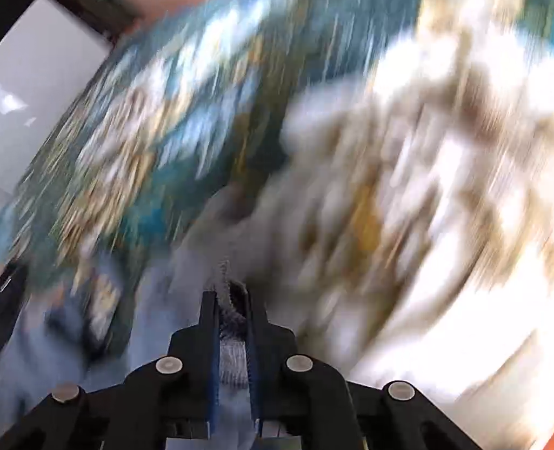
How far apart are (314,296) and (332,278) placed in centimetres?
1.3

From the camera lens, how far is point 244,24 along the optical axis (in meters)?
0.42

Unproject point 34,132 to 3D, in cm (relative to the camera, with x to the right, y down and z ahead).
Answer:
(-130.0, -50.7, 140.3)

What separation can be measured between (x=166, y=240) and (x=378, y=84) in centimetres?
20.5

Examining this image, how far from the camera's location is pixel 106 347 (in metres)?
0.23

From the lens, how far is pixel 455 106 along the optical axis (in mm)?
171

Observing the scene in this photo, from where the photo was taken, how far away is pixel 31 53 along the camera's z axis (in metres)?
1.23

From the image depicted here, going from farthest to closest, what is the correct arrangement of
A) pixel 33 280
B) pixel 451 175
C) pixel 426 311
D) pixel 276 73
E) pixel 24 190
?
pixel 24 190
pixel 33 280
pixel 276 73
pixel 451 175
pixel 426 311

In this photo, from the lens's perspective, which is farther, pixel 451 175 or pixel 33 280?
pixel 33 280

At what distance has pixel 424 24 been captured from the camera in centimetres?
21.5

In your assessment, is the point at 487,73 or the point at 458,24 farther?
the point at 458,24

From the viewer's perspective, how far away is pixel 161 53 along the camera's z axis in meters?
0.63

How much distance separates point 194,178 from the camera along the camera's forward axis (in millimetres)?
288

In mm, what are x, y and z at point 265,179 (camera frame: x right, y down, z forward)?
(-8, -32, 234)

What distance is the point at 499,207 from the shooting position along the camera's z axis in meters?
0.14

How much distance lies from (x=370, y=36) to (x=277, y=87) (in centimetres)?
9.8

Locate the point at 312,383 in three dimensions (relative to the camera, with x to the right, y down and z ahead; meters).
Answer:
(0.009, 0.037, 0.072)

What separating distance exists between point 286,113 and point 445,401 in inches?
8.93

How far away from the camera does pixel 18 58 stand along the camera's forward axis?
1.19m

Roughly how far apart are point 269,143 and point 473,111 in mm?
151

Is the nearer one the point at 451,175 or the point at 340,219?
the point at 451,175

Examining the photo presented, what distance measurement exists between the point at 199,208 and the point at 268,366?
0.645 ft

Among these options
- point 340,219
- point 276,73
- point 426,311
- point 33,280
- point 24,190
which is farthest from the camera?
point 24,190
